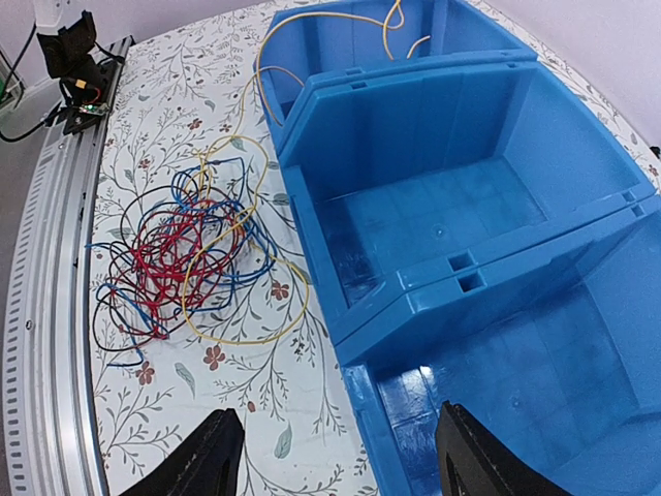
### Looking at this frame, how far are the fingertips from the blue bin seen at [547, 348]? Use a full sentence.
The Euclidean distance from the gripper fingertips to the blue bin seen at [547, 348] is 21.9 centimeters.

